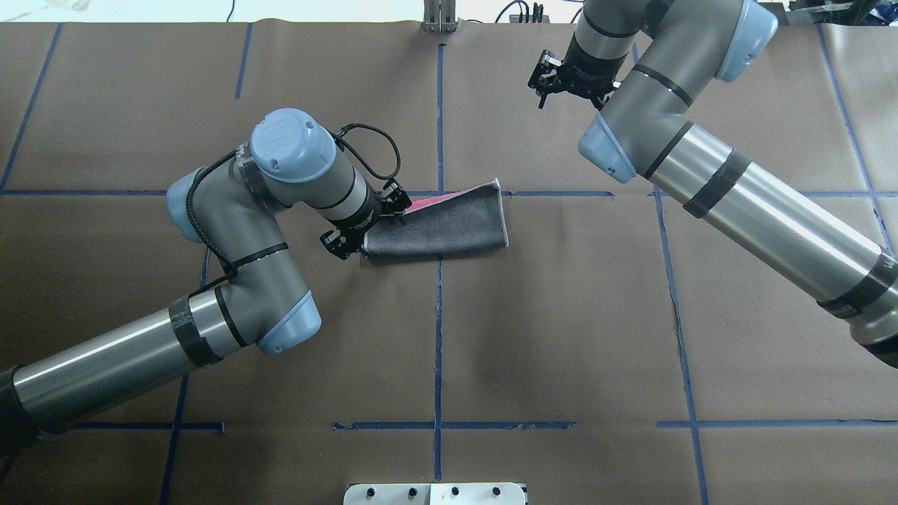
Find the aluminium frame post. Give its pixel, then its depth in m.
(439, 15), 0.992 m
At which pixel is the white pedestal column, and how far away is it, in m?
(432, 493), 0.688 m
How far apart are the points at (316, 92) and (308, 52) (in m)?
0.107
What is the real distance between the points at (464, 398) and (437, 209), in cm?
32.9
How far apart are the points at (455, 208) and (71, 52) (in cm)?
85.9
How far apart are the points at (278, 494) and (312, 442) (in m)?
0.082
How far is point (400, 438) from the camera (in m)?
0.749
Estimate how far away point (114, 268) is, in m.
0.839
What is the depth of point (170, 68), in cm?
98.8
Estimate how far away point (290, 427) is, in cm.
75.6
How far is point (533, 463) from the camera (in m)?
0.737
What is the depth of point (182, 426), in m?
0.751
